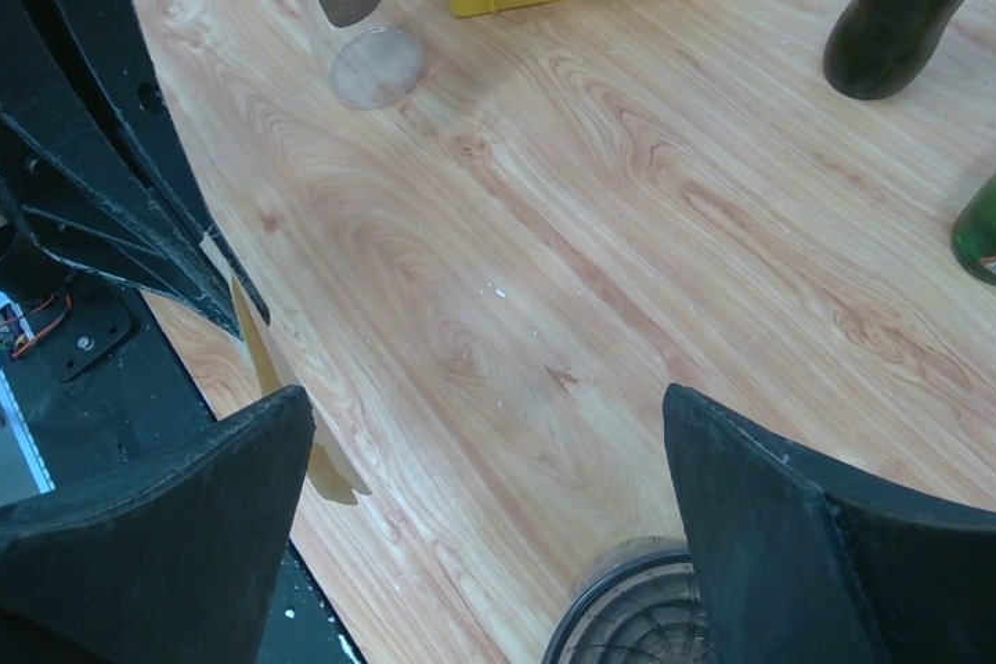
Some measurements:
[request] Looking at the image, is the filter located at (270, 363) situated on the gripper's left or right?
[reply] From the hand's current position, the filter located at (270, 363) is to the left.
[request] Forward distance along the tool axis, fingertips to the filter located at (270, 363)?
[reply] In the pointing direction, the distance still to close between the jaws and the filter located at (270, 363) is 0.037 m.
